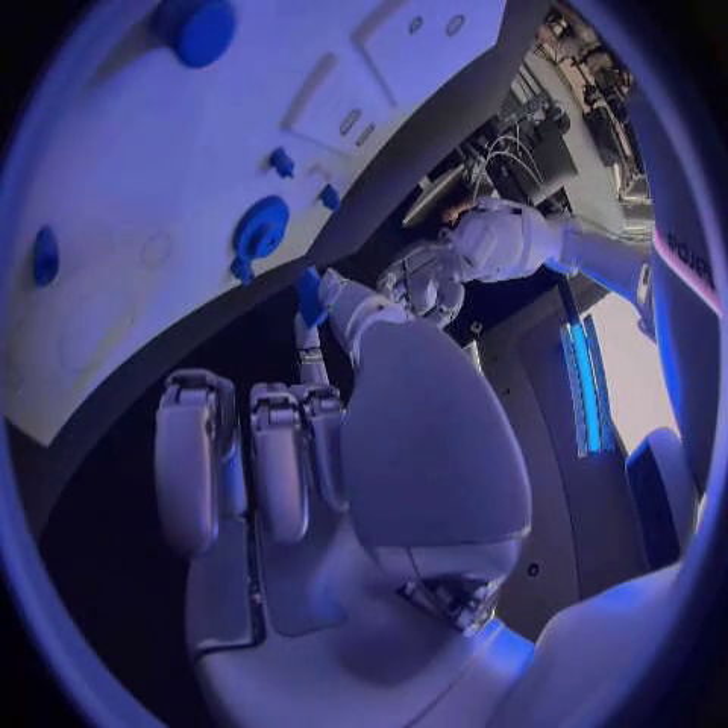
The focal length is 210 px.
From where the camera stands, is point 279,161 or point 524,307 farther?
point 524,307

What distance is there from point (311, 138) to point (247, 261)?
0.11m

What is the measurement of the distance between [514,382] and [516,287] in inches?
42.85

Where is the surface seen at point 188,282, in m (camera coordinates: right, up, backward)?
(-0.149, 0.057, -0.138)

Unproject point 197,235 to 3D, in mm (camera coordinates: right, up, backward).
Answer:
(-119, 76, -113)

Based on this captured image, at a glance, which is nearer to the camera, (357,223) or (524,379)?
(357,223)

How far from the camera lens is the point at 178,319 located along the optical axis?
0.16m

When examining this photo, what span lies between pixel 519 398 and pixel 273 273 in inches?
95.97

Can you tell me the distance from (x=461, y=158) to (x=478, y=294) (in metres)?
1.82

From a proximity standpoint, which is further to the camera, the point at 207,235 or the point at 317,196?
the point at 317,196

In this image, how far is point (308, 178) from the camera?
0.556 feet

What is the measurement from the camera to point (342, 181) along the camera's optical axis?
22.0 centimetres

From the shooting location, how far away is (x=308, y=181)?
6.84 inches

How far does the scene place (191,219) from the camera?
9.7 cm

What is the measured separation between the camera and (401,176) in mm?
366

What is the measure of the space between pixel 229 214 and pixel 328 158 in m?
0.11

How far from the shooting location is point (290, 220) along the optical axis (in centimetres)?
21.0

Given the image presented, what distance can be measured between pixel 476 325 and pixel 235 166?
3283 millimetres

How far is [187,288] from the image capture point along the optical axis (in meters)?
0.14

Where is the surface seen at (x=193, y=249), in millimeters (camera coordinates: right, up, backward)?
(-127, 71, -118)

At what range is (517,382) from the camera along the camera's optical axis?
1.89 m

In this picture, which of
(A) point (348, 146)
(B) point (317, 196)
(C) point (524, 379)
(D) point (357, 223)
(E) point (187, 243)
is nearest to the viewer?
(E) point (187, 243)

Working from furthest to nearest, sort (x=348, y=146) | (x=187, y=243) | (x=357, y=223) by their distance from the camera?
(x=357, y=223) → (x=348, y=146) → (x=187, y=243)
